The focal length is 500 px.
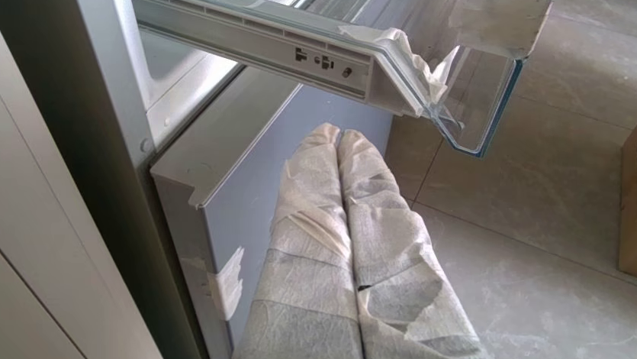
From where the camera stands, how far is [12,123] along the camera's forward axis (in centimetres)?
26.9

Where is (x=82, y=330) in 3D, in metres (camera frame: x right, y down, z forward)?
(-0.198, 0.126, 0.407)

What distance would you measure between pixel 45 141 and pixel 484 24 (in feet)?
0.858

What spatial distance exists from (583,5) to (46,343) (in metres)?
2.285

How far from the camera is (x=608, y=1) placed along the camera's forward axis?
209.6 centimetres

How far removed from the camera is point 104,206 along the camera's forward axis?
15.62 inches

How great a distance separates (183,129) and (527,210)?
1202 millimetres

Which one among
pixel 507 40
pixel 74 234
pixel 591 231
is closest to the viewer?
pixel 507 40

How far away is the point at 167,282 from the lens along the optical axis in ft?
1.531

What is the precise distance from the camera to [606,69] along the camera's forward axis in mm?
1799

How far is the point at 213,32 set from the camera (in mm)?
336

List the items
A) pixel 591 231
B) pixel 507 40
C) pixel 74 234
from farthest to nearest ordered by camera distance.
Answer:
pixel 591 231 > pixel 74 234 > pixel 507 40

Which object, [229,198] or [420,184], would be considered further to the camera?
[420,184]

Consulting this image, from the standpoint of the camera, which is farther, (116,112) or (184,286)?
(184,286)

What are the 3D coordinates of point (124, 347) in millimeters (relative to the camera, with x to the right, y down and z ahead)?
(-192, 166, 483)

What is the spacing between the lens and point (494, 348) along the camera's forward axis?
1.137m

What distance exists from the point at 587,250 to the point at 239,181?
3.923 ft

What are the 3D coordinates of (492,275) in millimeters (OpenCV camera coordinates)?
(429, 237, 1253)

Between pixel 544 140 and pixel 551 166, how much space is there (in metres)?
0.104

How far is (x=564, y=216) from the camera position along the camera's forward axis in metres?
1.370

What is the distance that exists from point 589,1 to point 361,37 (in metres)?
2.193

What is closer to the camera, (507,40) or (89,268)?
(507,40)

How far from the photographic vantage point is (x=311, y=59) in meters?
0.314
